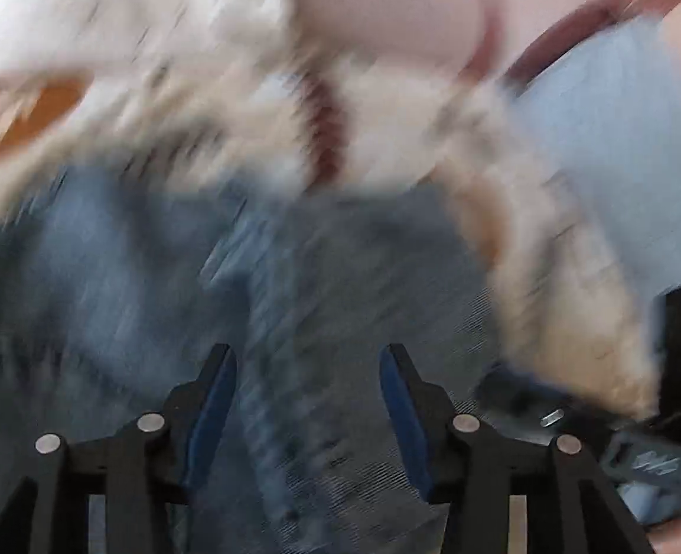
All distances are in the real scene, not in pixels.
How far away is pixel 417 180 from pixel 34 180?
25.4cm

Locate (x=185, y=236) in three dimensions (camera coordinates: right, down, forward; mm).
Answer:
(-61, -16, 134)

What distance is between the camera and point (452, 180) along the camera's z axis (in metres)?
0.293

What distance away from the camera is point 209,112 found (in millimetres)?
203

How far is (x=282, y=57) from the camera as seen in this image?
0.893 feet

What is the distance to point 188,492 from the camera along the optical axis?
6.1 cm

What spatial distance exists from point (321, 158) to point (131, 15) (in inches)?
6.66

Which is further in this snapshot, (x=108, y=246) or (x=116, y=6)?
(x=116, y=6)

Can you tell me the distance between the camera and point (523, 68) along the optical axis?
0.538 metres

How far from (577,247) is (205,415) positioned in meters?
0.438

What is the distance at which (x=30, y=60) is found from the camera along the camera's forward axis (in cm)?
13.5

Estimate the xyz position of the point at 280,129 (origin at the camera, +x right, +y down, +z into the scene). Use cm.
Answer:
(-3.9, -9.8, 22.5)

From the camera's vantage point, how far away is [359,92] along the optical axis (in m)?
0.301

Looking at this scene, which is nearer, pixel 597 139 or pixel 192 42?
pixel 192 42

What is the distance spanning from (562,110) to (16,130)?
0.675 meters

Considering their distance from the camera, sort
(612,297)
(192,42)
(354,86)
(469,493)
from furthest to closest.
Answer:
(612,297) → (354,86) → (192,42) → (469,493)

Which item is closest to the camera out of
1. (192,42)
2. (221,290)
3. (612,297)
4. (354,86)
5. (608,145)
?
(221,290)

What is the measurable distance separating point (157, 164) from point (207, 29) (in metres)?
0.125

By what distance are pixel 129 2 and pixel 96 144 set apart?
109mm

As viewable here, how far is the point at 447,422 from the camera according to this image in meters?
0.080

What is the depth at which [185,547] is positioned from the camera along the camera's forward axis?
0.089 metres

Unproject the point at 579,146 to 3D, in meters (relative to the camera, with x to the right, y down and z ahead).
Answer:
(0.393, -0.201, 0.466)
